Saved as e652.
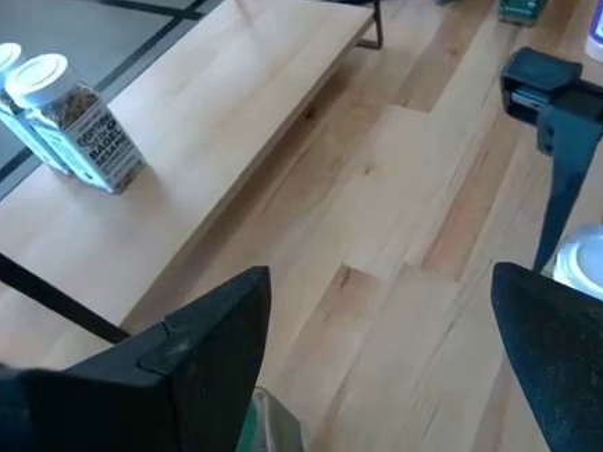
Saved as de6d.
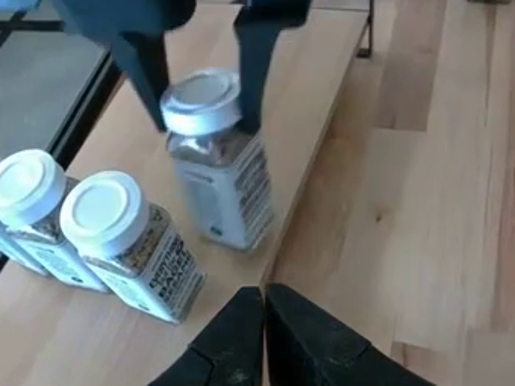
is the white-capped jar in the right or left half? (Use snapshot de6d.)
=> left
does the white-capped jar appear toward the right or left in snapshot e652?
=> left
